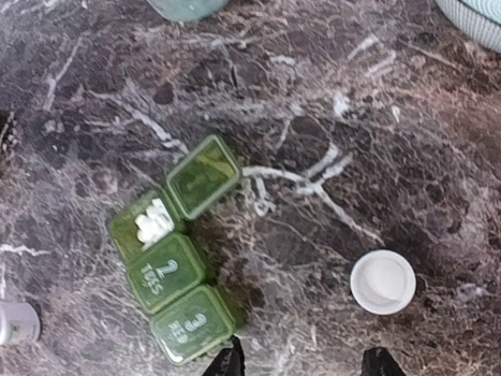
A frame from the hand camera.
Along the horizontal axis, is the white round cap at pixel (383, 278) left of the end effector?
no

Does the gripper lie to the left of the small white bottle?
no

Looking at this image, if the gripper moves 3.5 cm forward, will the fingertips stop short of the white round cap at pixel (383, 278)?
yes

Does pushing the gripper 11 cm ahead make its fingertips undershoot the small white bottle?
no

